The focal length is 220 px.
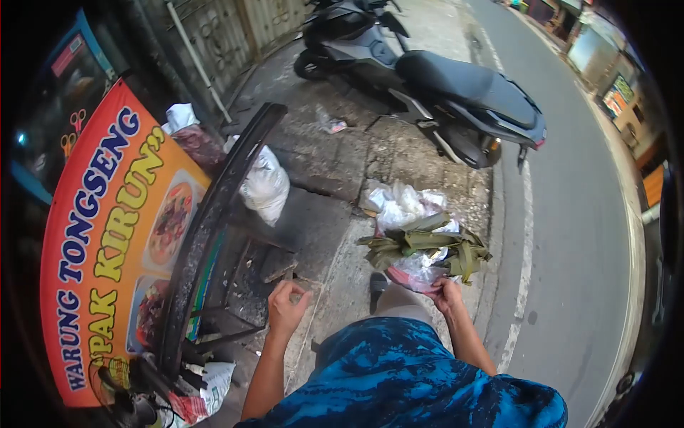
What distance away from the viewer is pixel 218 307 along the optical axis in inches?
44.43

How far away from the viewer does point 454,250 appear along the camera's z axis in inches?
22.00

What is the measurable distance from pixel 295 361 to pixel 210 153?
1.265 meters

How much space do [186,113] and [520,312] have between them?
2303 mm

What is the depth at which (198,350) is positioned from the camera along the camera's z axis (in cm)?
57.0

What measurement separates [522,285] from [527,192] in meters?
0.828

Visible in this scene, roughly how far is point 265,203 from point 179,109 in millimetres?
786

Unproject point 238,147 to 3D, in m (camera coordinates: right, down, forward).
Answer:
(-0.404, -0.276, 0.748)

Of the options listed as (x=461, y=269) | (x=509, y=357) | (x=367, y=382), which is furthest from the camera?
(x=509, y=357)

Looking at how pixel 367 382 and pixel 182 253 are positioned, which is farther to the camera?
pixel 182 253

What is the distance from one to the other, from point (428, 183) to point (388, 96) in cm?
67.6

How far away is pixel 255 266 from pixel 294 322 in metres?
1.011

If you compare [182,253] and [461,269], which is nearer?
[461,269]

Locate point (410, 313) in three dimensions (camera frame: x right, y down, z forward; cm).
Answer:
(19.2, 26.9, 56.3)

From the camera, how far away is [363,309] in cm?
126.2

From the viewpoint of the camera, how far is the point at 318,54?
3.815 ft

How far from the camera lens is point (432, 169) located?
1.503 meters

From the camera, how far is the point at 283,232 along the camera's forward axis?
137.8 centimetres

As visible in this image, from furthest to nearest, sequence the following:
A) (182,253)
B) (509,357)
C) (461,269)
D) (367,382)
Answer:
(509,357), (182,253), (461,269), (367,382)

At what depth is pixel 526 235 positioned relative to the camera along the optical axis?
4.269 ft

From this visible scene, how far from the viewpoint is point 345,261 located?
1369 millimetres

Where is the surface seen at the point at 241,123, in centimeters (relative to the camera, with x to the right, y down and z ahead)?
(-80.6, -75.9, 149.3)

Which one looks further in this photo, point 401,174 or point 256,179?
point 401,174
